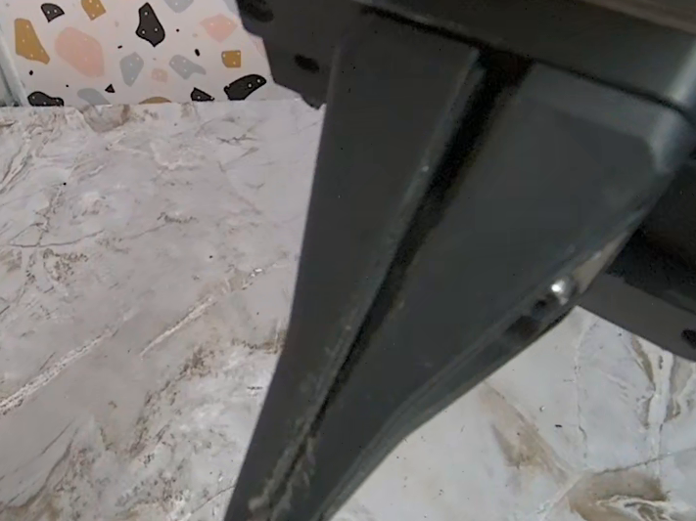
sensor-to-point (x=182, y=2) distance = 651 millimeters.
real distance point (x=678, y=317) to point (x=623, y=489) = 274 millimeters.
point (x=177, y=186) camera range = 558 millimeters.
